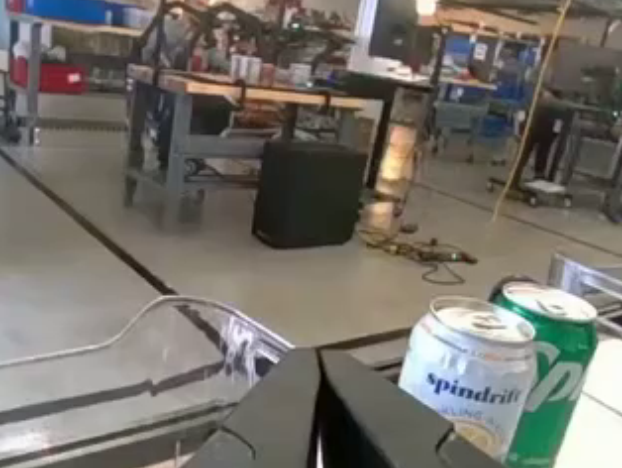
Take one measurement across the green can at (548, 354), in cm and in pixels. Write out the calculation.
Actual size ≈ 10.2 cm
Edges: (544, 286), (556, 454)
Size in the image = √((556 − 544)² + (454 − 286)²) = 168 px
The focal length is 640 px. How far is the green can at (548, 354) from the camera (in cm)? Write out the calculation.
Depth = focal length × actual size / size in the image = 640 × 10.2 / 168 = 38.9 cm
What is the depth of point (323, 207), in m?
3.77
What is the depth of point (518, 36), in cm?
440.2
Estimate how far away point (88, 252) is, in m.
3.30
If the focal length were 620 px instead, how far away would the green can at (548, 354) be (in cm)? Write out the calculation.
Depth = focal length × actual size / size in the image = 620 × 10.2 / 168 = 37.6 cm
